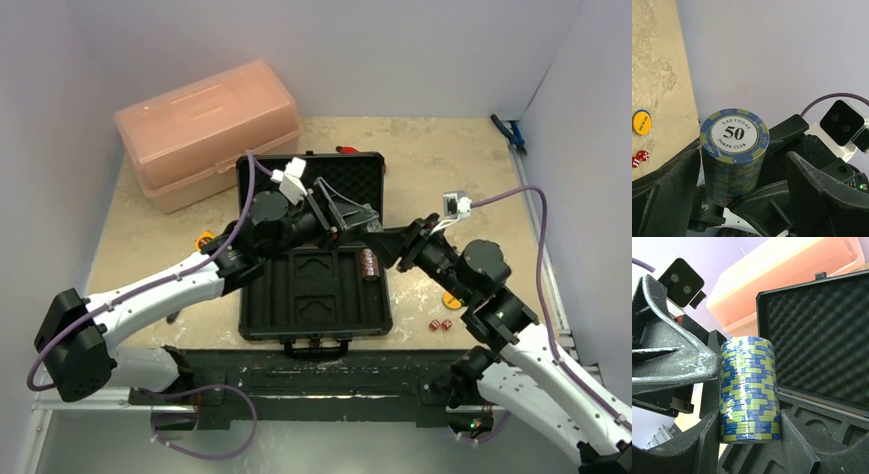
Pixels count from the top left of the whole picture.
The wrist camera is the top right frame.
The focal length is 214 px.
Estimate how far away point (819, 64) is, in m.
0.585
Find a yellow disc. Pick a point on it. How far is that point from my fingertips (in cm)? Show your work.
Where the fingertips would meet: at (742, 154), depth ≈ 14.8 cm
Yellow disc: at (641, 122), depth ≈ 43.7 cm
Ahead = object depth - fingertip depth = 43.7 - 14.8 = 28.9 cm
Right of the fingertips ≈ -22.3 cm
Down from the fingertips ≈ -1.9 cm
Straight-line distance = sqrt(ahead^2 + right^2 + down^2) = sqrt(28.9^2 + (-22.3)^2 + (-1.9)^2) = 36.6 cm
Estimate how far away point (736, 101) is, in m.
0.671
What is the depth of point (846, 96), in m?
0.590
